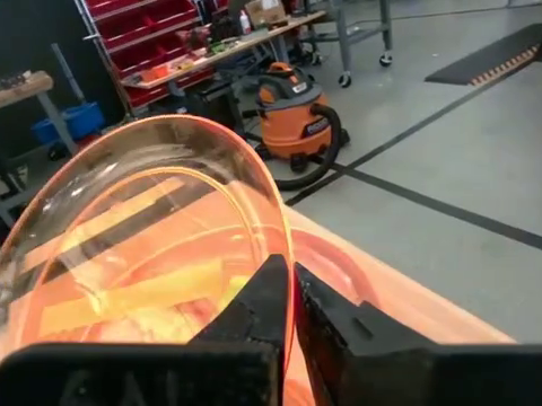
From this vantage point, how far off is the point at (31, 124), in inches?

121.3 inches

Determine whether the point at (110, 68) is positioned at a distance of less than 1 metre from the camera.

no

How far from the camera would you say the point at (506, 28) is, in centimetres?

349.7 centimetres

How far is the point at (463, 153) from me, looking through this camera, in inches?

81.0 inches

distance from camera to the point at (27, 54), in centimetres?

338.3 centimetres

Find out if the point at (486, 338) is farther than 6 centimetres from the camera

yes

